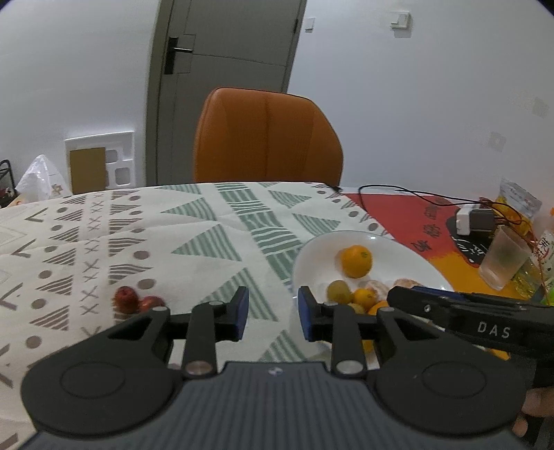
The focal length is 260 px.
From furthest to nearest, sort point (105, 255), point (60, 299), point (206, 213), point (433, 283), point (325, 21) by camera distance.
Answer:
point (325, 21) > point (206, 213) > point (433, 283) > point (105, 255) > point (60, 299)

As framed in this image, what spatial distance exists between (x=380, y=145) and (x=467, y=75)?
0.501m

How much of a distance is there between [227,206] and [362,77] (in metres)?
1.026

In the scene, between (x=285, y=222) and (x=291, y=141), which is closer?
(x=285, y=222)

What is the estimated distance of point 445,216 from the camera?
1.888ft

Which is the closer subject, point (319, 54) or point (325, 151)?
point (325, 151)

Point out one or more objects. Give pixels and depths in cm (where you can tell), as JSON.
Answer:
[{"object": "greenish-brown round fruit", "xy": [339, 291], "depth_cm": 24.7}, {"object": "whole mandarin", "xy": [356, 261], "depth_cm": 28.2}, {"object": "clear plastic cup", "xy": [504, 261]}, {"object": "white plate", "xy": [398, 249], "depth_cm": 31.4}, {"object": "table", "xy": [194, 242], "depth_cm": 30.0}]

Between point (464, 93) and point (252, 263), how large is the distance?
869mm

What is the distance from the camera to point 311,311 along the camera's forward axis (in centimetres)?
10.6

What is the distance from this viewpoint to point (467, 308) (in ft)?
0.377

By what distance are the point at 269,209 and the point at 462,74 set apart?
2.694ft

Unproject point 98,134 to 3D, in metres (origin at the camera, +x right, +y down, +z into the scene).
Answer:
(-1.056, -0.582, 1.200)

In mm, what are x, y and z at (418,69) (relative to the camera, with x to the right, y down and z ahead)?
(544, -612, 721)

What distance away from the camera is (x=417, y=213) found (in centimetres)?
53.8

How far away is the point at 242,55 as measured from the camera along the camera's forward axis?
1.307 m

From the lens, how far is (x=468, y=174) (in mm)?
647

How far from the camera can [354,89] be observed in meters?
1.053

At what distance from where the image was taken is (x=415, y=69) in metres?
0.733
